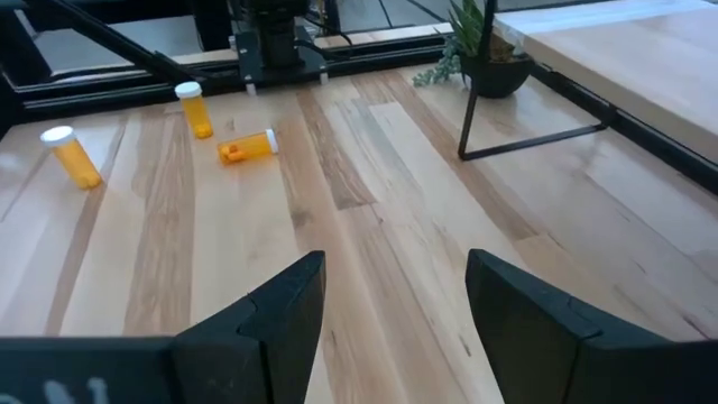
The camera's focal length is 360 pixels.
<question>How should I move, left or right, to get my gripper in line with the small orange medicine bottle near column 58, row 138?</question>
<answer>left</answer>
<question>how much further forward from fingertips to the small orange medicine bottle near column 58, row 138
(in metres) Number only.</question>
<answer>0.242</answer>
